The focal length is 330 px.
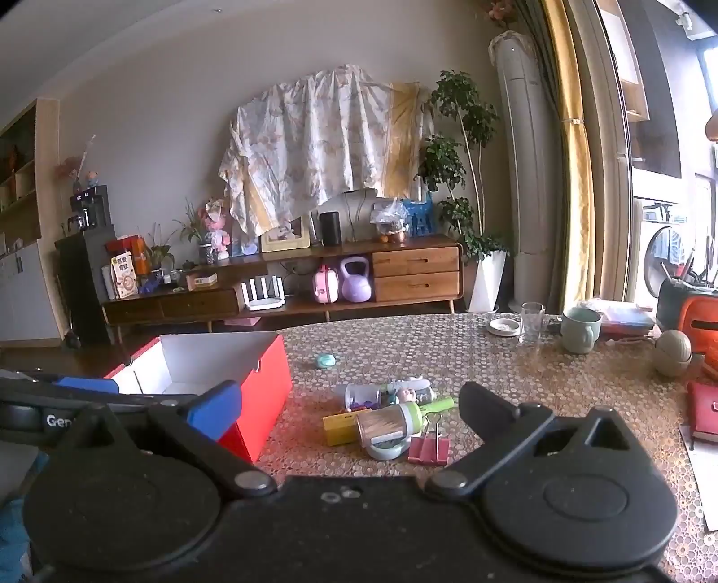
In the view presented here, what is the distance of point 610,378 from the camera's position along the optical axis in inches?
18.12

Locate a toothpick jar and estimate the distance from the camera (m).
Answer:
(388, 426), 0.391 m

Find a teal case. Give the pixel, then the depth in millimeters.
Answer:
(324, 360), 640 millimeters

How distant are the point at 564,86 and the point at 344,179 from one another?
1416mm

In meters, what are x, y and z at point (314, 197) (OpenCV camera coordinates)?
(-0.229, -0.647, 1.934)

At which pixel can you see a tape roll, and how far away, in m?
[386, 451], 0.389 m

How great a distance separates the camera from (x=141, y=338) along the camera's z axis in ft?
7.021

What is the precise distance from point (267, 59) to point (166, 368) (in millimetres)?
2112

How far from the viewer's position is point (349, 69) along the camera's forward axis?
67.08 inches

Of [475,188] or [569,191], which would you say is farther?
[475,188]

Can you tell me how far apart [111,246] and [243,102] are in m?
1.447

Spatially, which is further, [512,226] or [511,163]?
[512,226]

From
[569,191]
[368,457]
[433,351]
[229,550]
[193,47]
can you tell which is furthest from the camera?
[193,47]

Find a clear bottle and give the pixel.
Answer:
(365,394)

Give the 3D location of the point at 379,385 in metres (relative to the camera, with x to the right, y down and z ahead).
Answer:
(0.043, 0.127, 0.520)

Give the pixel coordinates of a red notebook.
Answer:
(705, 415)

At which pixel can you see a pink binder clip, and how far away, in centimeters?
(429, 449), 38.1 centimeters

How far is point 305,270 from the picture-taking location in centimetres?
223.2

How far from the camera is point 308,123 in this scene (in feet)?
5.904

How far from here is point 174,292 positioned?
1.970 meters

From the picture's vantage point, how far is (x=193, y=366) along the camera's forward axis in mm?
598

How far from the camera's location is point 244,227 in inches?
79.56

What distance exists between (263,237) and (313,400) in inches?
69.99
